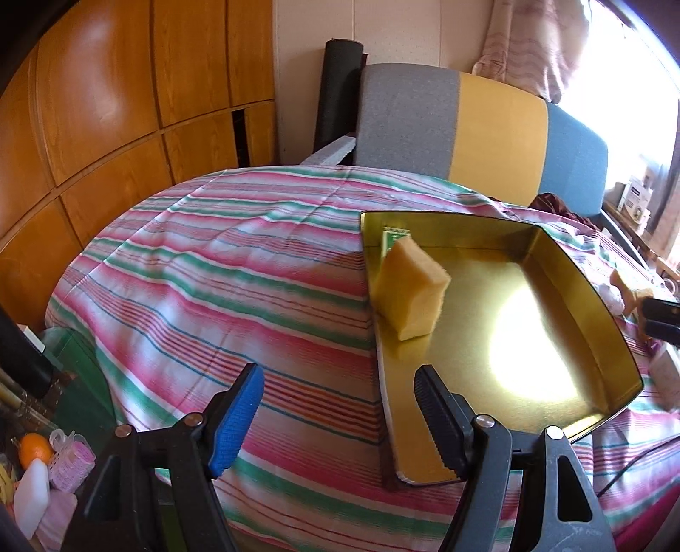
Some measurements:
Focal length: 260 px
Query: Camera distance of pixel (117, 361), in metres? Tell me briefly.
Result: The distance from the camera to pixel (117, 361) is 0.190 m.
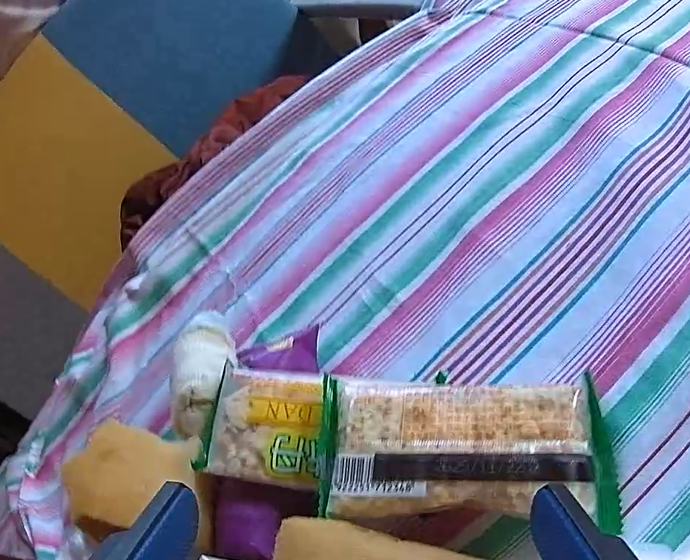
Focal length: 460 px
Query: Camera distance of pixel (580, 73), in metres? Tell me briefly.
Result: The distance from the camera to pixel (580, 73) is 0.259 m.
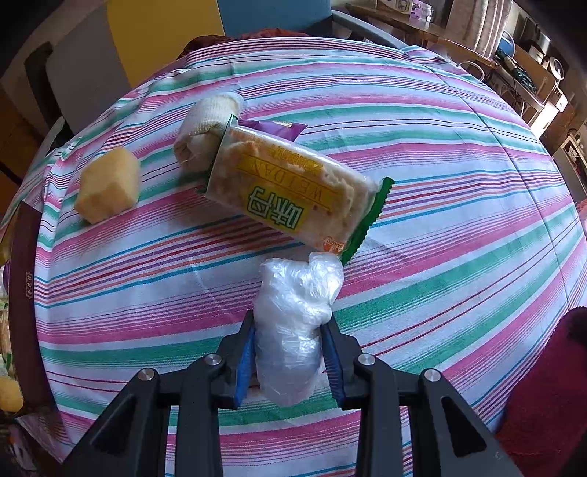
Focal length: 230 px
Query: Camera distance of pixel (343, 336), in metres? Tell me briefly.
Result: The distance from the camera to pixel (343, 336) is 0.090 m.
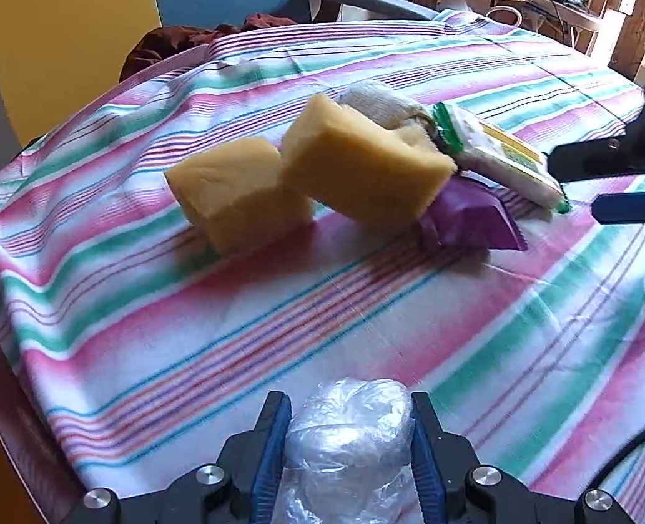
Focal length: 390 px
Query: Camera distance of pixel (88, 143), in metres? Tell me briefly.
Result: The distance from the camera to pixel (88, 143) is 0.283 m.
